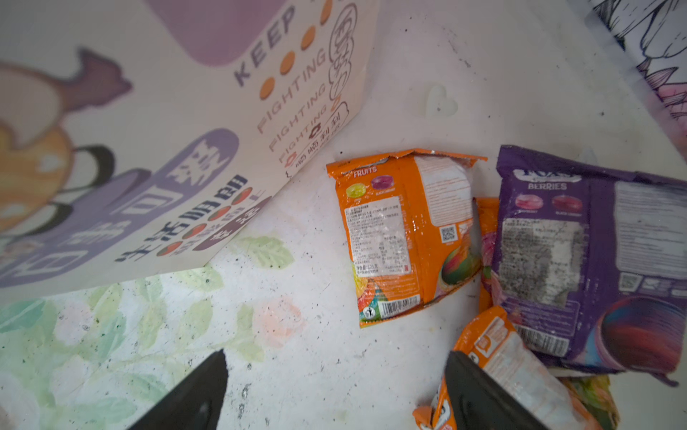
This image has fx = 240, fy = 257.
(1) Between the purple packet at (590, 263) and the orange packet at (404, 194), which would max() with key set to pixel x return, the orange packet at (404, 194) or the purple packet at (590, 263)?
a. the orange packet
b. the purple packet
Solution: b
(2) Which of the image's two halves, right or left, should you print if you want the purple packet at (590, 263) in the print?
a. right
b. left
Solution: a
